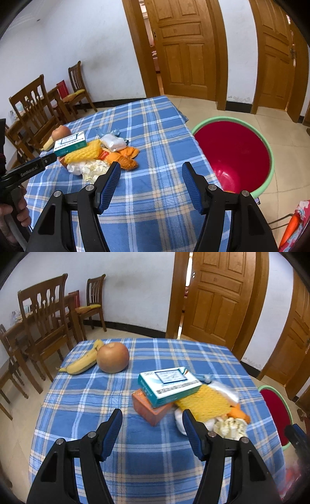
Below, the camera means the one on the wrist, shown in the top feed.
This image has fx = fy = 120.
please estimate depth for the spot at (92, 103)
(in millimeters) Close to 1761 mm.
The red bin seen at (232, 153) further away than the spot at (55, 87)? No
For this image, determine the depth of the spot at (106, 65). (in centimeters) Roughly 135.3 cm from the viewpoint.
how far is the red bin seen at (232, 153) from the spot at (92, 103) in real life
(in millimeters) About 1979 mm apart.
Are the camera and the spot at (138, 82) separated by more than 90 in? No
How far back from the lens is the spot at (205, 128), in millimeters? Its depth is about 319 mm.
